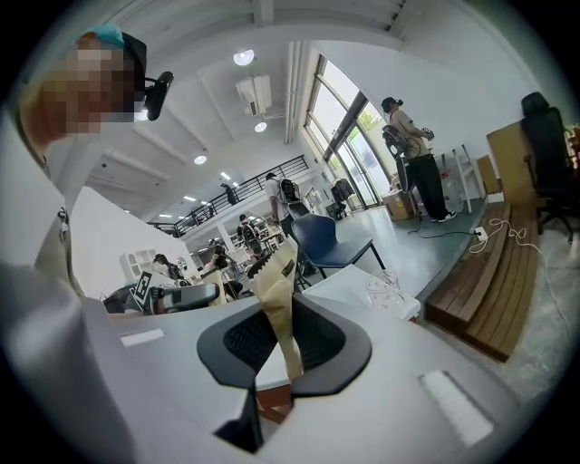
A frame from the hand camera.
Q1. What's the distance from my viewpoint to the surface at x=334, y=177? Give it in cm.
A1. About 516.4 centimeters.

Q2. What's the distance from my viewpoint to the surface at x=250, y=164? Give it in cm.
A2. About 631.7 centimeters.

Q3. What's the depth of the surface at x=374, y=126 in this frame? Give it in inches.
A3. About 94.2 inches.

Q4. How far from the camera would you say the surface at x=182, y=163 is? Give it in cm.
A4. About 531.7 centimeters.

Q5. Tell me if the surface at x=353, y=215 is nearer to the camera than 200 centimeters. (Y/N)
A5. N.

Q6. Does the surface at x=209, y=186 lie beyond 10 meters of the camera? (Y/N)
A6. N.

